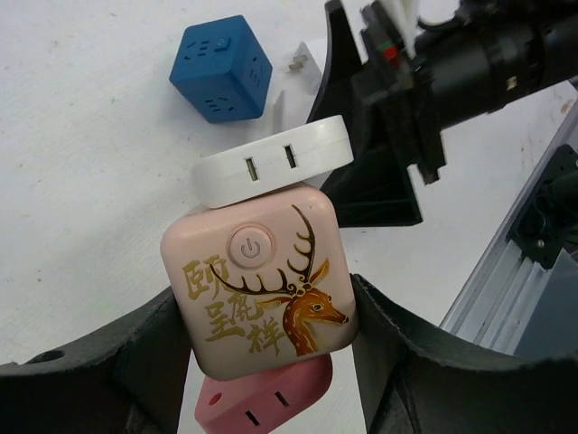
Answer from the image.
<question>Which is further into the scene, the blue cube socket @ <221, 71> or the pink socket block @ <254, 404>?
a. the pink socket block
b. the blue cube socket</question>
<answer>b</answer>
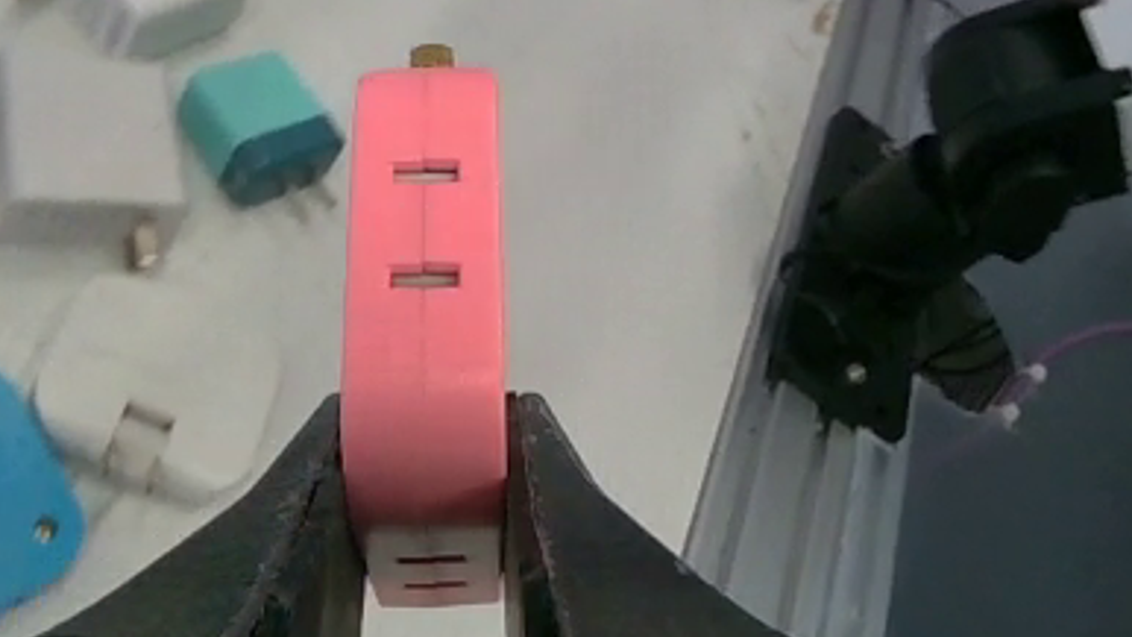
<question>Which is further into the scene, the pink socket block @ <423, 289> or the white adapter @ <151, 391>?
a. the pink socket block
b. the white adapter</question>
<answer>b</answer>
